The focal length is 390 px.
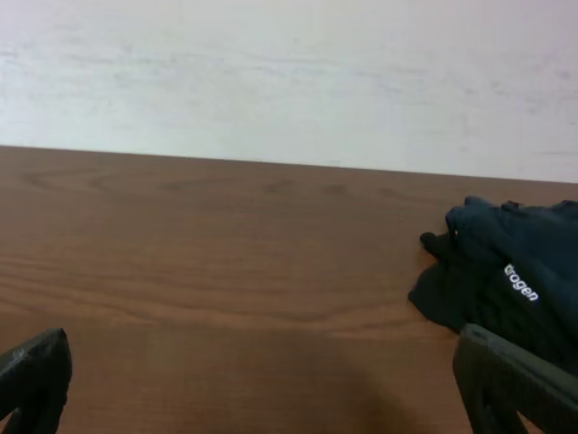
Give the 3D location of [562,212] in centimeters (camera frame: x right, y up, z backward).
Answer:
(28.9, 0.5, -43.4)

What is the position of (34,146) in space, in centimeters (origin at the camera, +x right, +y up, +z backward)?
(-40.1, 11.1, -58.2)

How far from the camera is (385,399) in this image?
0.276m

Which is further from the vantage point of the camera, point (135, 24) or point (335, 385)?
point (135, 24)

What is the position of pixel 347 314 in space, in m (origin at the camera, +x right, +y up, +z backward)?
(0.050, -0.084, -0.344)

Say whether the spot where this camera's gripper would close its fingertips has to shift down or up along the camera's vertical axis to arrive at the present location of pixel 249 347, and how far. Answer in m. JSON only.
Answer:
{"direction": "down", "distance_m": 0.067}

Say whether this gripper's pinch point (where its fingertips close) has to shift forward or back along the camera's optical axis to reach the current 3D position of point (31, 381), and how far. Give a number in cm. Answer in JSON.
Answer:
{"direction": "back", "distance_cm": 1.9}

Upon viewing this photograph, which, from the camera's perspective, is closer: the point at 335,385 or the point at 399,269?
the point at 335,385

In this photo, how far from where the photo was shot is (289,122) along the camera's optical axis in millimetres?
577

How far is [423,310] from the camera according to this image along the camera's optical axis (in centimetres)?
35.5

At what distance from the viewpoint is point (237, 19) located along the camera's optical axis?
50.5 centimetres

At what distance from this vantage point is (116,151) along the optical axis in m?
0.592

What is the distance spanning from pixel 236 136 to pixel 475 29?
349mm

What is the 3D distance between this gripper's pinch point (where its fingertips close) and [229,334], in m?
0.226

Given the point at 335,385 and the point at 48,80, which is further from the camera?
the point at 48,80

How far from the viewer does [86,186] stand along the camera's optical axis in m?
0.492

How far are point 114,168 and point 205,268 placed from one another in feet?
0.875

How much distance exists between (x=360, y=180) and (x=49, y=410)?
0.534 meters

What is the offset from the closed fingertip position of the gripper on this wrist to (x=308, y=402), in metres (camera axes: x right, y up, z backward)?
(0.021, -0.092, -0.173)

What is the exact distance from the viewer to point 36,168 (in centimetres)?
52.3

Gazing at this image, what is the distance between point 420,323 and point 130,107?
47.8 centimetres

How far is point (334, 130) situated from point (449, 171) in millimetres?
195

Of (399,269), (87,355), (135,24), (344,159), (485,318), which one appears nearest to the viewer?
(87,355)

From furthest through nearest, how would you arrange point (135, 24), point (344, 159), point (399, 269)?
point (344, 159) > point (135, 24) > point (399, 269)

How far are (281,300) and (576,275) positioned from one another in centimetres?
25.0

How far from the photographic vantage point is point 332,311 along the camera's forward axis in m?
0.345

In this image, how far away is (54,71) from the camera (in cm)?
52.7
